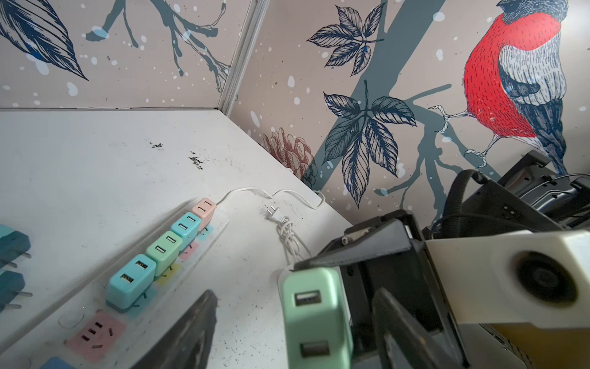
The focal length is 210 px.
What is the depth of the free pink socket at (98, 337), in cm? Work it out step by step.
True span ≈ 3.3 cm
Endpoints: (85, 326), (110, 347)
Span in pixels = √((110 - 85)² + (347 - 326)²) = 33 px
Distance from the camera = focal length × true span / span in pixels = 210 × 3.3 / 33 = 21.0 cm
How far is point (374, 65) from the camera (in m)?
0.576
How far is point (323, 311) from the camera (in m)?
0.090
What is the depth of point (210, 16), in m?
0.613
